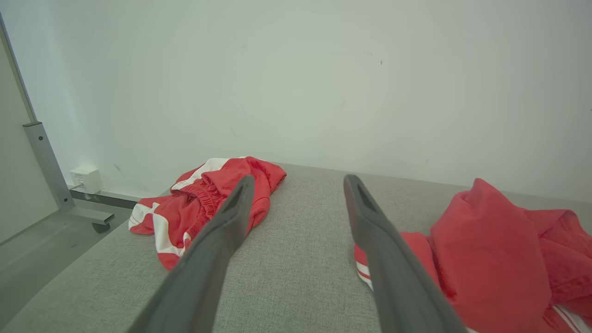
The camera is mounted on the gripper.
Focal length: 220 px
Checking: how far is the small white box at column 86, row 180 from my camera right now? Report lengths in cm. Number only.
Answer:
77
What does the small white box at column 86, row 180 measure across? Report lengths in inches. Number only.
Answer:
4
